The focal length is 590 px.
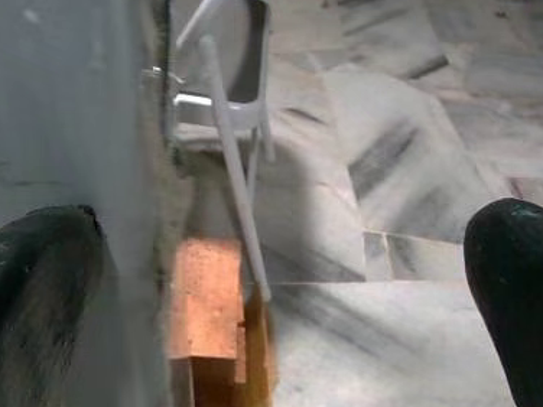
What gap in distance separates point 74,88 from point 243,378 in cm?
75.8

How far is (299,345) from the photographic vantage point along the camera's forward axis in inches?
38.65

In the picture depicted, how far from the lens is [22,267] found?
7.2 cm

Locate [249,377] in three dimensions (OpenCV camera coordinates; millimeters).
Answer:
(-34, 264, 893)

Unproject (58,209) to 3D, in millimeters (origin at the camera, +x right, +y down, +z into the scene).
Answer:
(-35, 1, 95)

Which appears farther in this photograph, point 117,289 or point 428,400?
point 428,400

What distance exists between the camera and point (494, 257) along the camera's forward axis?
9.3 cm

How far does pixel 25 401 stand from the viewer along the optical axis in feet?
0.235

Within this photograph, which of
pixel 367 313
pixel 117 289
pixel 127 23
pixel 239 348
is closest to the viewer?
pixel 127 23

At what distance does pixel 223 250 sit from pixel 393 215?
1.585ft

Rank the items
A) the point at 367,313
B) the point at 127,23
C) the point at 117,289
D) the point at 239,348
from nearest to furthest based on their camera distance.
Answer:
the point at 127,23, the point at 117,289, the point at 239,348, the point at 367,313

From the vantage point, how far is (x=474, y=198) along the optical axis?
1.304m

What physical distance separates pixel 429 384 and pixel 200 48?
0.635 meters

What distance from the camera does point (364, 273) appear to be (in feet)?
3.624

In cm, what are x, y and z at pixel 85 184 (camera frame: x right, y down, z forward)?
(-3.2, -0.3, 10.0)

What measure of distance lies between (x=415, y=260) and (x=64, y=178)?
109.5cm

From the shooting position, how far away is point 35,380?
0.075 m

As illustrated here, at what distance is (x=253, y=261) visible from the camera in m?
0.967

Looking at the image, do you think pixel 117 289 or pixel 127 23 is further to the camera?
pixel 117 289

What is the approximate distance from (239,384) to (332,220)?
48.0 cm

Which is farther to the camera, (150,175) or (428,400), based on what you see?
(428,400)

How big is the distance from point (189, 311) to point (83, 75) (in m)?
0.738

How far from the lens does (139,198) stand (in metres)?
0.105
